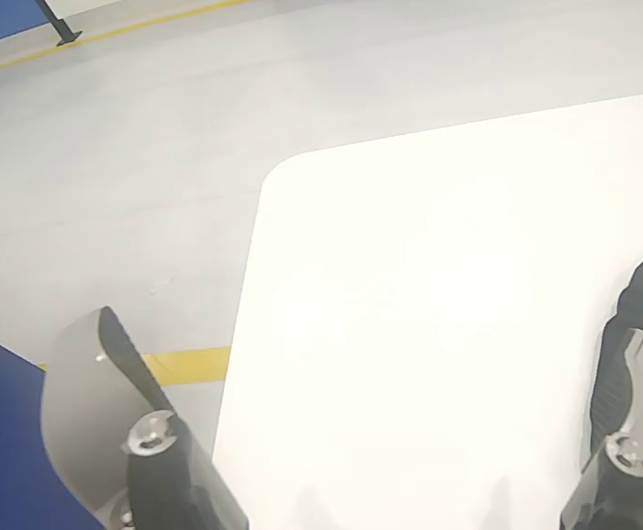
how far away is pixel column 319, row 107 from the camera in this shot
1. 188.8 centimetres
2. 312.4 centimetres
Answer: 1. 188.8 centimetres
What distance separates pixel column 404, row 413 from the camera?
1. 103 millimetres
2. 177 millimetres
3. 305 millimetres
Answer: 3. 305 millimetres
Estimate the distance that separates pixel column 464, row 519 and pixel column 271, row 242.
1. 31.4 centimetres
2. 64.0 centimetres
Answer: 1. 31.4 centimetres
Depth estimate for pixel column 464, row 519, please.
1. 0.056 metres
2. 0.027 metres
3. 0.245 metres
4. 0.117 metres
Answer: 3. 0.245 metres
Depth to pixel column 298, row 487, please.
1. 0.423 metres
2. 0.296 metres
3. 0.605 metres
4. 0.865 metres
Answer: 2. 0.296 metres
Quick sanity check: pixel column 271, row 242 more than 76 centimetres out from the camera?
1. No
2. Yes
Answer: 1. No
